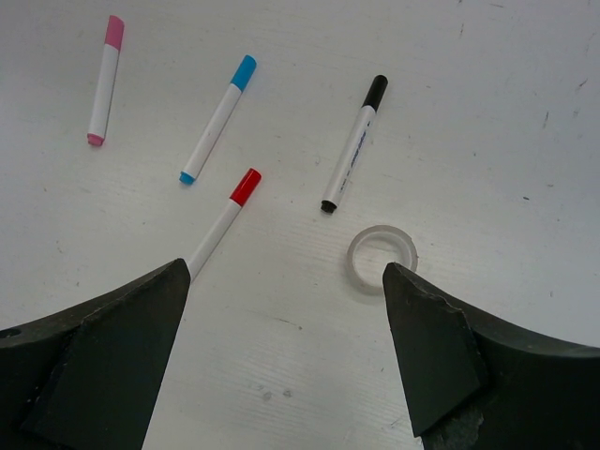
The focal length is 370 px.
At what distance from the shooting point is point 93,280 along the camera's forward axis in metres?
0.296

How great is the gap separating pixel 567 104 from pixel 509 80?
0.161 ft

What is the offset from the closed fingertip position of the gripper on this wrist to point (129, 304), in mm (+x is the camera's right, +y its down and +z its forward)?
(-40, 4, -49)

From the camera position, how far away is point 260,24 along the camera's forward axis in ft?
1.074

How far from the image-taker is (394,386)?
0.265 m

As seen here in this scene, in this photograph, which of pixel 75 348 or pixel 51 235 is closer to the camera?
pixel 75 348

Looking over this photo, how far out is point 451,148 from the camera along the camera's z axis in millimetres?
294

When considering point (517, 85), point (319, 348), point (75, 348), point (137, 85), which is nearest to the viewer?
point (75, 348)

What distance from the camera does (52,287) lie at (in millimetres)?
297

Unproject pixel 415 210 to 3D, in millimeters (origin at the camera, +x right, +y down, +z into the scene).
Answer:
(90, -16, 287)

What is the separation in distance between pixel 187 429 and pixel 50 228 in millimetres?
200

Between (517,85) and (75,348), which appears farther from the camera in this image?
(517,85)

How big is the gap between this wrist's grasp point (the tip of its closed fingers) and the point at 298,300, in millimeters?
137

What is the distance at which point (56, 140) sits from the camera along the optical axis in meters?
0.322

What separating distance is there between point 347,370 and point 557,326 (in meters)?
0.156

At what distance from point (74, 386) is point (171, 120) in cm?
28.0

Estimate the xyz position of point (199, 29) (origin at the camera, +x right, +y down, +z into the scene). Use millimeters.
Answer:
(-92, -183, 331)

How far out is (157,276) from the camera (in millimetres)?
123

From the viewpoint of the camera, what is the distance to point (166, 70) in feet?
1.069

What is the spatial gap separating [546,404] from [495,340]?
1.7cm

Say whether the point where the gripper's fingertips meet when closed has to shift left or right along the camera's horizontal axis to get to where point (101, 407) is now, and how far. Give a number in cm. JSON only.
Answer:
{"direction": "left", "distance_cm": 4.1}

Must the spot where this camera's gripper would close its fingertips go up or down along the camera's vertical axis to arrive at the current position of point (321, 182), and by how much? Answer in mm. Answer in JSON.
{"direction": "up", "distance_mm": 56}

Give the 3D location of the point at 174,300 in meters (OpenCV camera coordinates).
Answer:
(-0.046, 0.026, 0.136)

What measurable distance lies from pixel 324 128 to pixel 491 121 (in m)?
0.135

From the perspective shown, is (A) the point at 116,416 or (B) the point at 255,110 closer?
(A) the point at 116,416

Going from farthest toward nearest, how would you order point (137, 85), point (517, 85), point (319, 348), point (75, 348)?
point (137, 85) > point (517, 85) > point (319, 348) > point (75, 348)

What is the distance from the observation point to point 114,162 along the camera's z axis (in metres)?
0.313
